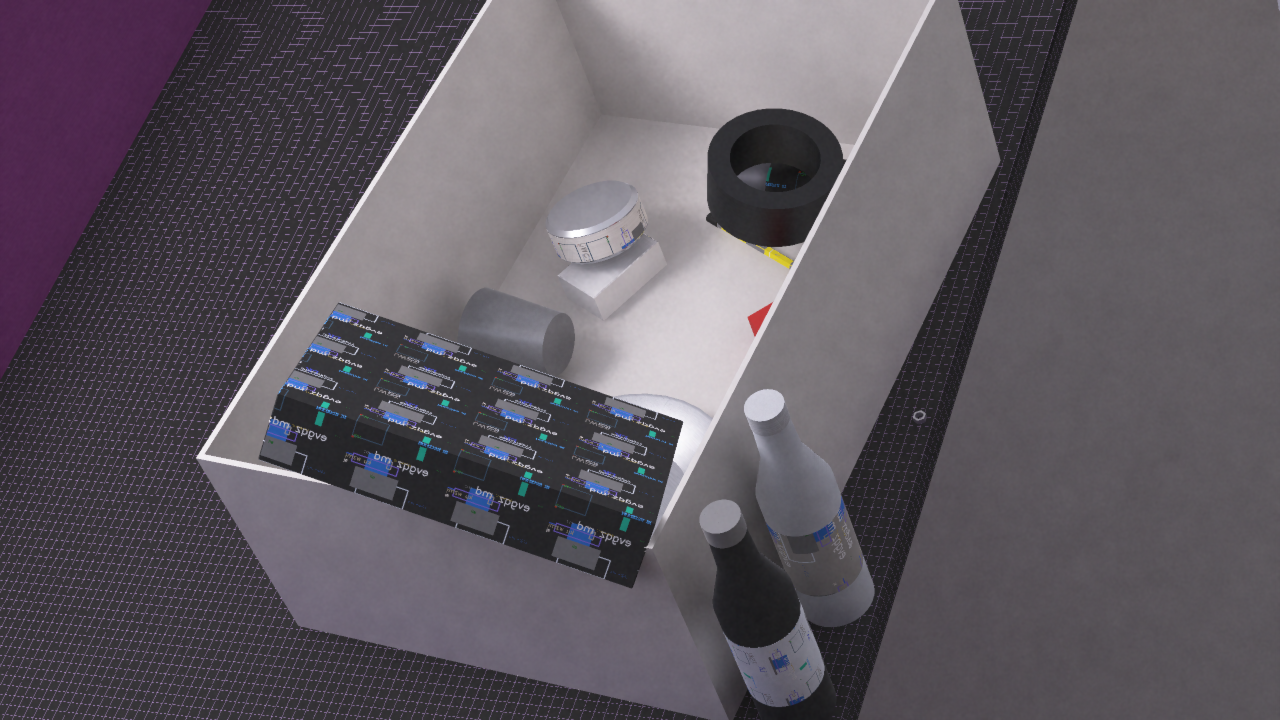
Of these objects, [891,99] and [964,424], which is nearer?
[891,99]

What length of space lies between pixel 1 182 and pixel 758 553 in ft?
3.140

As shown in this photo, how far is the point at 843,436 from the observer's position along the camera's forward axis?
230.6 cm

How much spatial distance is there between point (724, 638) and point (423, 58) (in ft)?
2.861

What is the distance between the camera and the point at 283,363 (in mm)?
2305

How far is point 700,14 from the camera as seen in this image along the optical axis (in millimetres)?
2525

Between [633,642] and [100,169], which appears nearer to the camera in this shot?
[633,642]

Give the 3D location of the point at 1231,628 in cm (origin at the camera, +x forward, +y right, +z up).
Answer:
(312.4, 63.5, -28.8)

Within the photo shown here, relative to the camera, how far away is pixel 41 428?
103.53 inches

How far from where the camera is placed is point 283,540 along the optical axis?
89.62 inches

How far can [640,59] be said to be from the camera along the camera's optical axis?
2.609m

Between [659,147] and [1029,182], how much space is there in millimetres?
1110

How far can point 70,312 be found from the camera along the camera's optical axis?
2.724m

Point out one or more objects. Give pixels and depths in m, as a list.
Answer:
- cup (517, 331): 2.443 m
- can (596, 222): 2.485 m

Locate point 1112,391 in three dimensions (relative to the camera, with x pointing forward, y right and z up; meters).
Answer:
(3.387, 0.550, -0.037)

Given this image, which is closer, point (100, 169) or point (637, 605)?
point (637, 605)

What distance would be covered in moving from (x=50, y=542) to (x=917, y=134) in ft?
2.730

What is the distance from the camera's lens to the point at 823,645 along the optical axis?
2224 millimetres
